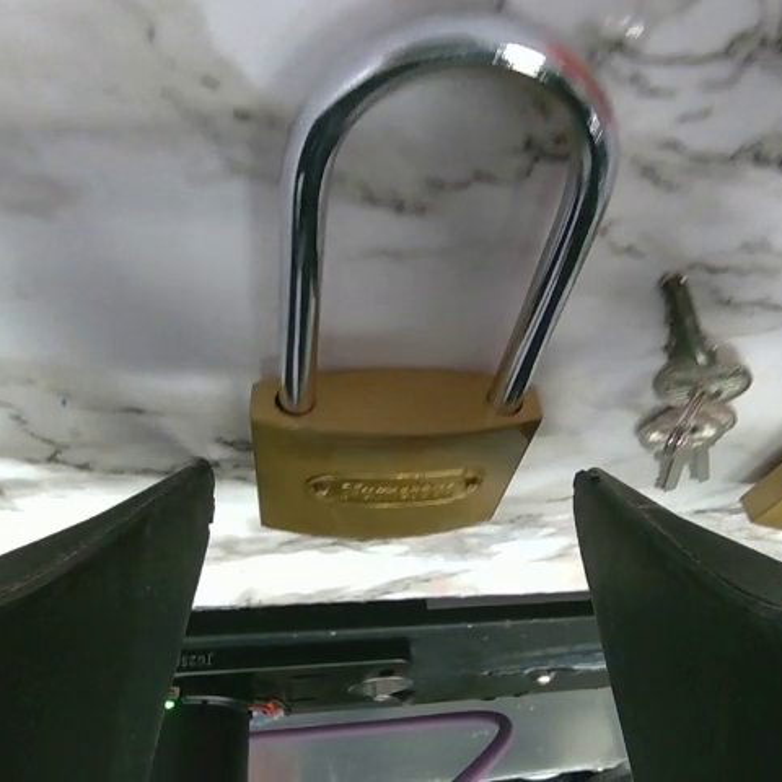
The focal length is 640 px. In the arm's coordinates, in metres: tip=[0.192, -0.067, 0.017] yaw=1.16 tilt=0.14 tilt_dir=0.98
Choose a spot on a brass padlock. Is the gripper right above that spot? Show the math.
Brass padlock: pixel (399, 452)
Spot straight below the gripper: (392, 479)
Error right in the picture ≈ 0.002 m
Error up in the picture ≈ 0.024 m
Picture right, in the arm's axes = (cos(yaw), sin(yaw)) = (cos(1.16), sin(1.16)) = (0.399, 0.917)
Picture up, in the arm's axes = (-sin(yaw), cos(yaw)) = (-0.917, 0.399)
Move = error right × picture right + error up × picture up = 0.002 × (0.399, 0.917) + 0.024 × (-0.917, 0.399) = (-0.021, 0.011) m
New position = tip + move = (0.192, -0.067) + (-0.021, 0.011) = (0.171, -0.056) m
Length of the move = √((-0.021)² + 0.011²) = 0.024 m
Lined up (within 0.02 m)? 0.024 ≥ 0.02, so no
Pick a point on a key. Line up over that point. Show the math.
Key: pixel (693, 370)
Spot straight below the gripper: (392, 479)
Error right in the picture ≈ 0.068 m
Error up in the picture ≈ 0.022 m
Picture right, in the arm's axes = (cos(yaw), sin(yaw)) = (cos(1.16), sin(1.16)) = (0.399, 0.917)
Picture up, in the arm's axes = (-sin(yaw), cos(yaw)) = (-0.917, 0.399)
Move = error right × picture right + error up × picture up = 0.068 × (0.399, 0.917) + 0.022 × (-0.917, 0.399) = (0.007, 0.071) m
New position = tip + move = (0.192, -0.067) + (0.007, 0.071) = (0.199, 0.004) m
Length of the move = √(0.007² + 0.071²) = 0.071 m
Already lined up (within 0.02 m)? 0.071 ≥ 0.02, so no
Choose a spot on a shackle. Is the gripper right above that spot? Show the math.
Shackle: pixel (492, 41)
Spot straight below the gripper: (392, 479)
Error right in the picture ≈ 0.017 m
Error up in the picture ≈ 0.095 m
Picture right, in the arm's axes = (cos(yaw), sin(yaw)) = (cos(1.16), sin(1.16)) = (0.399, 0.917)
Picture up, in the arm's axes = (-sin(yaw), cos(yaw)) = (-0.917, 0.399)
Move = error right × picture right + error up × picture up = 0.017 × (0.399, 0.917) + 0.095 × (-0.917, 0.399) = (-0.080, 0.053) m
New position = tip + move = (0.192, -0.067) + (-0.080, 0.053) = (0.112, -0.014) m
Length of the move = √((-0.080)² + 0.053²) = 0.096 m
Lined up (within 0.02 m)? 0.096 ≥ 0.02, so no
